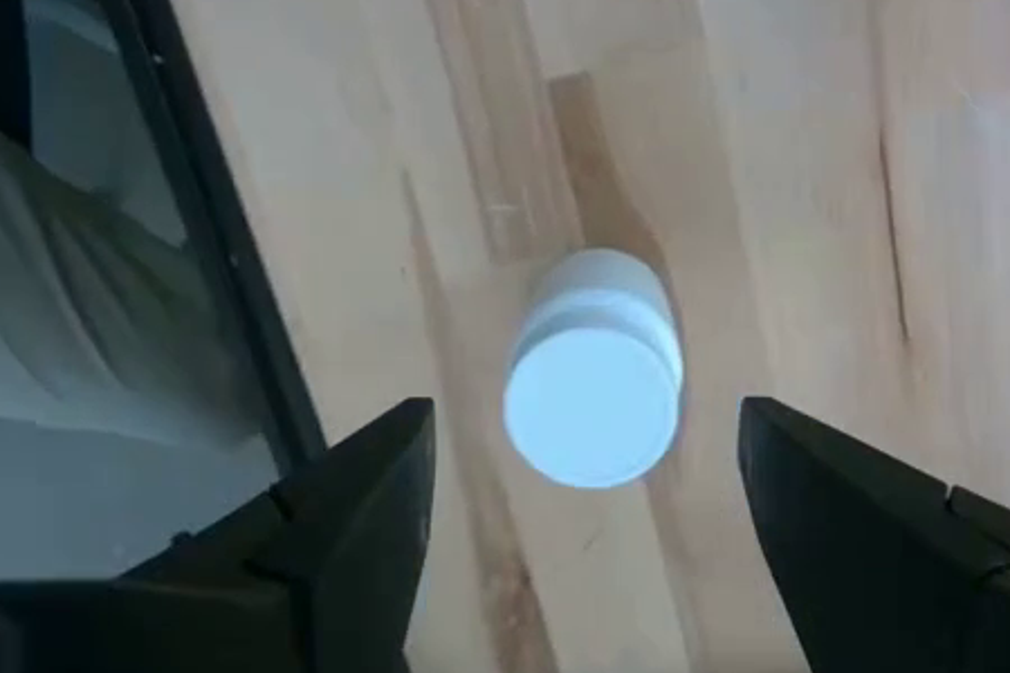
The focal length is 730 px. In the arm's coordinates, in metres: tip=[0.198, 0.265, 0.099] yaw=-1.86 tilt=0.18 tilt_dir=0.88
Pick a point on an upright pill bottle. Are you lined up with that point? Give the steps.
Upright pill bottle: at (591, 371)
Spot straight below the gripper: (621, 352)
Error right in the picture ~ -0.006 m
Error up in the picture ~ -0.005 m
Picture right, in the arm's axes = (cos(yaw), sin(yaw)) = (cos(-1.86), sin(-1.86)) = (-0.285, -0.958)
Picture up, in the arm's axes = (-sin(yaw), cos(yaw)) = (0.958, -0.285)
Move = error right * picture right + error up * picture up = -0.006 * (-0.285, -0.958) + (-0.005) * (0.958, -0.285) = (-0.003, 0.007) m
Target = tip + move = (0.198, 0.265) + (-0.003, 0.007) = (0.195, 0.272) m
Length of the move = sqrt((-0.003)**2 + 0.007**2) = 0.008 m
Lined up (within 0.02 m)? 0.008 < 0.02, so yes
